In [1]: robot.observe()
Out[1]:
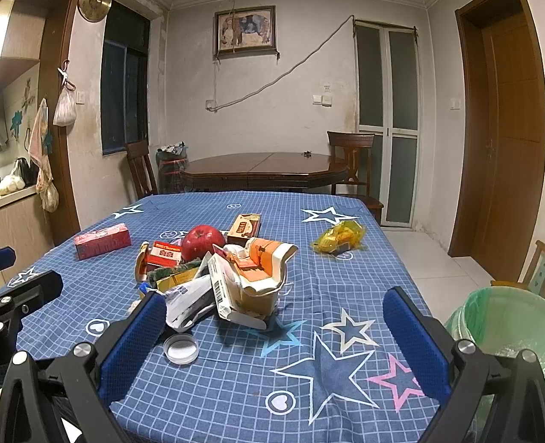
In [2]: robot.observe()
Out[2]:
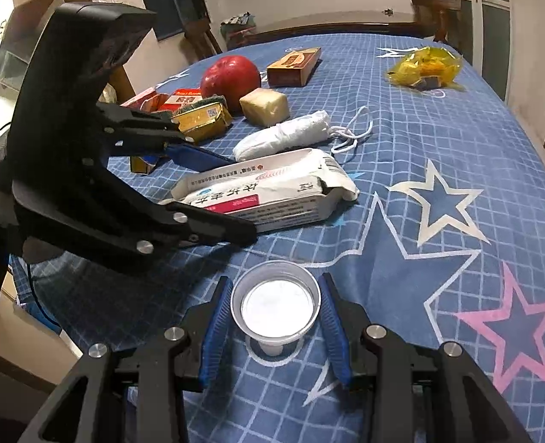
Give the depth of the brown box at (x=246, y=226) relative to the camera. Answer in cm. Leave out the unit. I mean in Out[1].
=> 54.3
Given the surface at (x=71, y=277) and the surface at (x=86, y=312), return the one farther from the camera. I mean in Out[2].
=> surface at (x=71, y=277)
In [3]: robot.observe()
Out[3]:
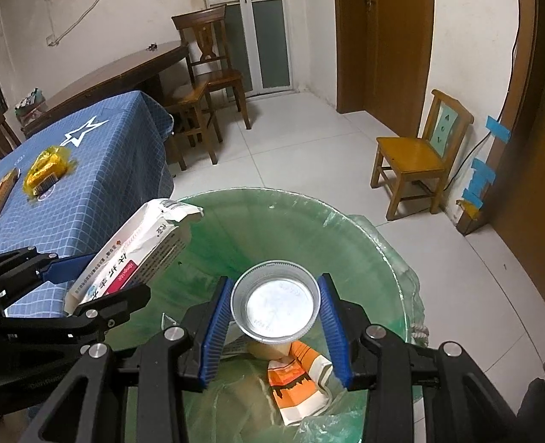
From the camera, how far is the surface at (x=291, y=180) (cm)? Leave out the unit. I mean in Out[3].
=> 133.2
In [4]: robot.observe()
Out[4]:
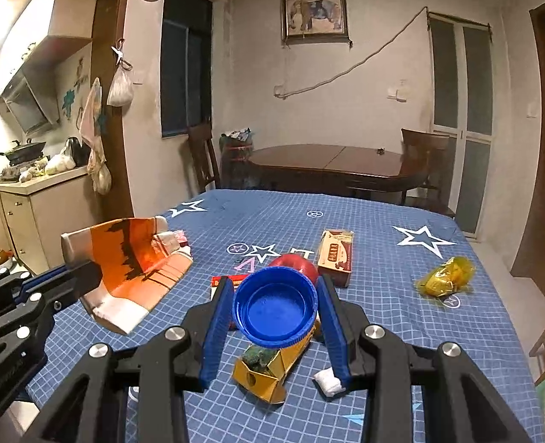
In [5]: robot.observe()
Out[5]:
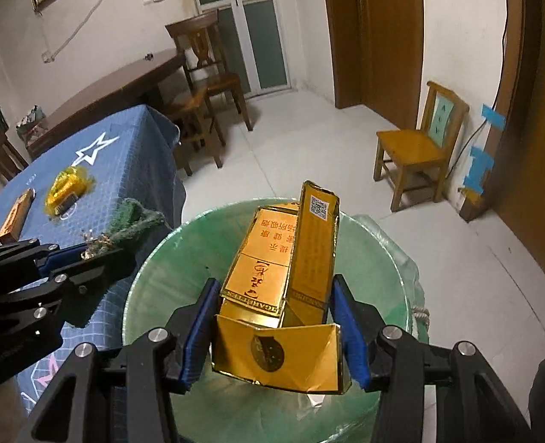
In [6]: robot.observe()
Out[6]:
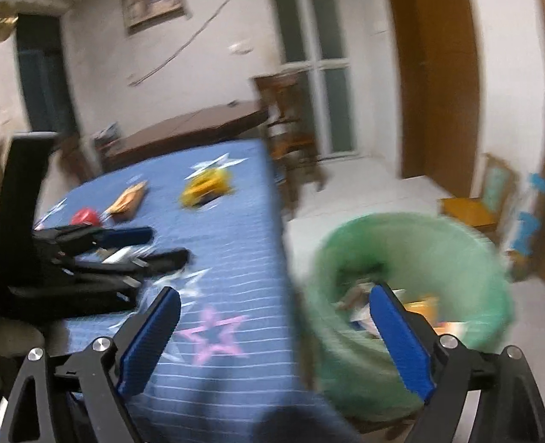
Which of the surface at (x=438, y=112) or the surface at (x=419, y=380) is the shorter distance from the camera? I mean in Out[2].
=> surface at (x=419, y=380)
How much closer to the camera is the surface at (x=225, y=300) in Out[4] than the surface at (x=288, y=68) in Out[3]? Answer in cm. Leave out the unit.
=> 200.6
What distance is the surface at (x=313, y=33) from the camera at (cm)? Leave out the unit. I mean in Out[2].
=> 87.4
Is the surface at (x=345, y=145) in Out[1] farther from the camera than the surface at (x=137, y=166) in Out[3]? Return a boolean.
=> True
